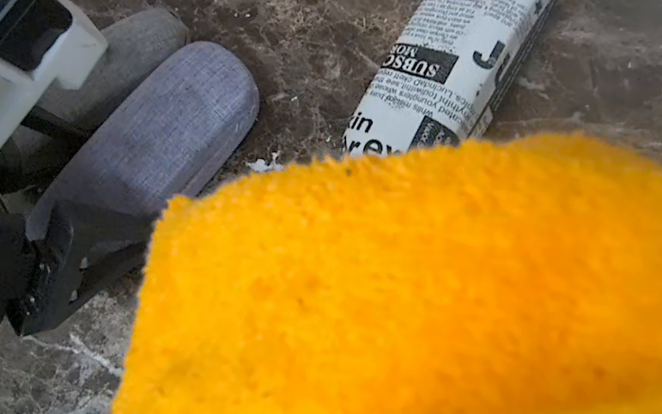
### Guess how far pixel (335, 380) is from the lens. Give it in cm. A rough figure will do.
7 cm

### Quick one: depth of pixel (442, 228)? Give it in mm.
72 mm

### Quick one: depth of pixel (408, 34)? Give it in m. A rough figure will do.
0.31 m

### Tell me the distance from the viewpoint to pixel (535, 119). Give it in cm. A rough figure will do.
30 cm

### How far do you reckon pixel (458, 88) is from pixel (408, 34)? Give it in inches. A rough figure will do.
2 in

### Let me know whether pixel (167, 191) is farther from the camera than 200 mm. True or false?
true

